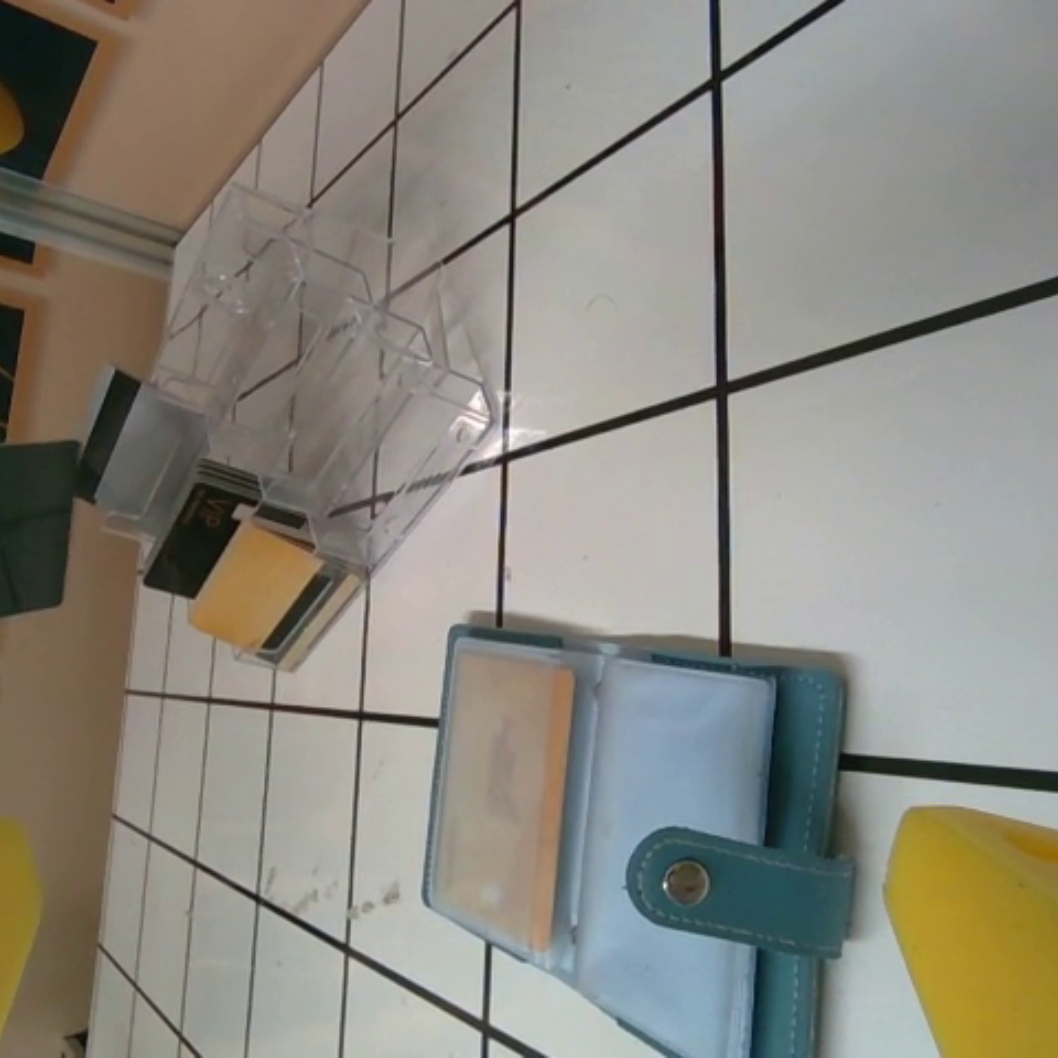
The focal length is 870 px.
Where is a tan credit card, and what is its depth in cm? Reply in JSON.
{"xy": [512, 704], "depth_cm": 28.5}
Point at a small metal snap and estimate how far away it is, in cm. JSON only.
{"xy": [688, 880], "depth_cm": 19.1}
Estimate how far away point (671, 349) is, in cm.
26.6
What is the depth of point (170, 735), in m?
0.613
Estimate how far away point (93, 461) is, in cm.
43.3
